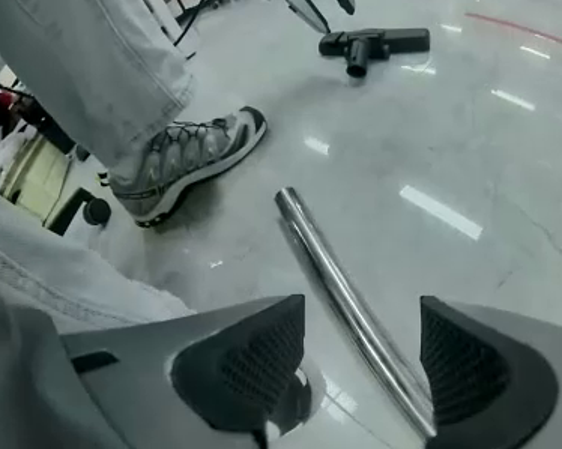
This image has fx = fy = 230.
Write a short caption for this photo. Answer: A gripper reaches toward a shiny metal tube on a glossy floor, with a person's leg and a black floor attachment nearby.
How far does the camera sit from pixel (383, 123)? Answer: 0.288 m
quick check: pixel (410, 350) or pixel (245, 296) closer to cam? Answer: pixel (410, 350)
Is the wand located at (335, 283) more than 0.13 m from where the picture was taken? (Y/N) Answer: Y
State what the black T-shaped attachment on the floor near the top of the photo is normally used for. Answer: It looks like a vacuum cleaner floor head, which is normally used for sucking up dirt from floors.
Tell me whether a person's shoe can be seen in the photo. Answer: Yes, a shoe with dark laces is visible on the floor.
